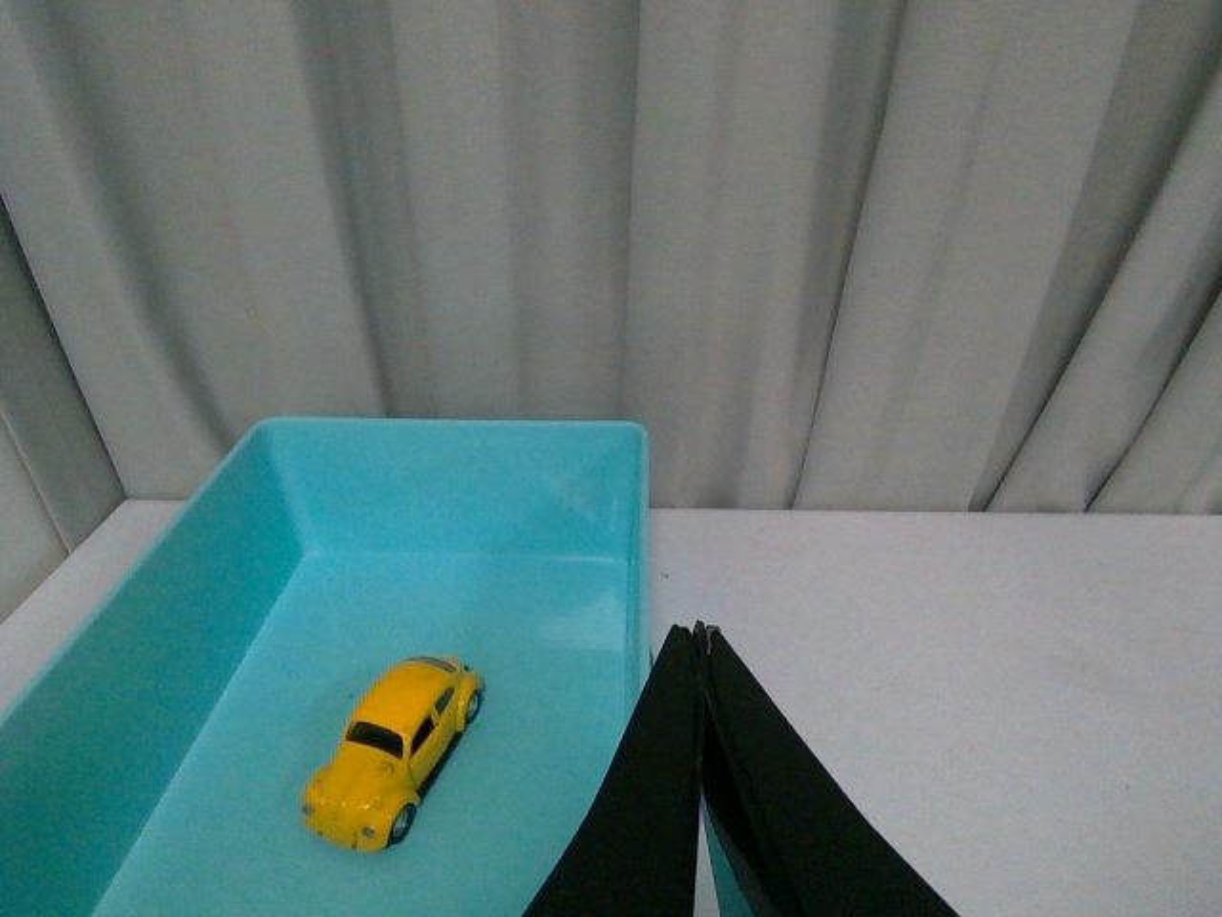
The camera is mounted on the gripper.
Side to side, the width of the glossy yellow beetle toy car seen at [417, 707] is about 5 cm.
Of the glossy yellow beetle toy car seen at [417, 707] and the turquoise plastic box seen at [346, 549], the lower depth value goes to the glossy yellow beetle toy car.
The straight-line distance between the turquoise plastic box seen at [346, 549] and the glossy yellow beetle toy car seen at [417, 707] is 19 cm.
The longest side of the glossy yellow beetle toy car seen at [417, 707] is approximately 10 cm.
